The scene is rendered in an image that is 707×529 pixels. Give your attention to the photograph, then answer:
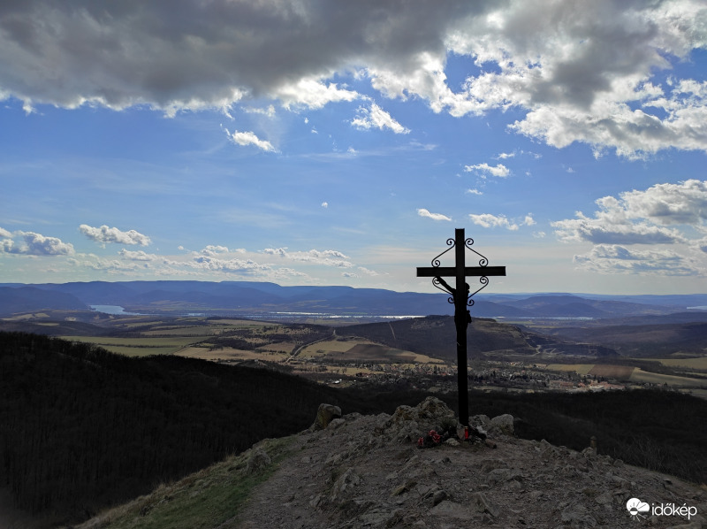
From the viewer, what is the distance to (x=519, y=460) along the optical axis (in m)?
12.0

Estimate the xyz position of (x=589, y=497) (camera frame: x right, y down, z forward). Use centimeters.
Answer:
(547, 539, 933)

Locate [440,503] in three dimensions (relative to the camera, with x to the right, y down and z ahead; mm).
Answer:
(2024, 5558, 9367)

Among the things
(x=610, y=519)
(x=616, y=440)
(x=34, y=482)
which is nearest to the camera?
(x=610, y=519)

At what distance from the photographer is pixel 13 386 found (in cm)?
6222

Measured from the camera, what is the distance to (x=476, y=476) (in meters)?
10.8

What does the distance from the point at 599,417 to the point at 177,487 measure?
81387 mm

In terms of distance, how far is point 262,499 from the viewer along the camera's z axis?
547 inches

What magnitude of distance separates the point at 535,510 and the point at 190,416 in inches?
2920

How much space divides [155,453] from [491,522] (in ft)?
207

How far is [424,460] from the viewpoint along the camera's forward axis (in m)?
12.1

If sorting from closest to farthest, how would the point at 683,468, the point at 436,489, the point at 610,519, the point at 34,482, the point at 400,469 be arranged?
1. the point at 610,519
2. the point at 436,489
3. the point at 400,469
4. the point at 683,468
5. the point at 34,482

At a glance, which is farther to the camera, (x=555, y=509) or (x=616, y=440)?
(x=616, y=440)

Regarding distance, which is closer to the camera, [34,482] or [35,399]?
[34,482]

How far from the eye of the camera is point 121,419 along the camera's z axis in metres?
64.0

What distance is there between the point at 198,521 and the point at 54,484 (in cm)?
4754

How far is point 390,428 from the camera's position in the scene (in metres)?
16.8

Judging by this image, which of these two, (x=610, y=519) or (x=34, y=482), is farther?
(x=34, y=482)

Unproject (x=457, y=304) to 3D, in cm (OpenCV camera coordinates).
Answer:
(378, 146, 1467)

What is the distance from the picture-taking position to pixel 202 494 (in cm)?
1700

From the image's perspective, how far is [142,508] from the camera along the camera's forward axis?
18.2 meters

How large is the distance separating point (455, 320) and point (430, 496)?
6934 mm

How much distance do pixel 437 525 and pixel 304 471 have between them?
899 cm
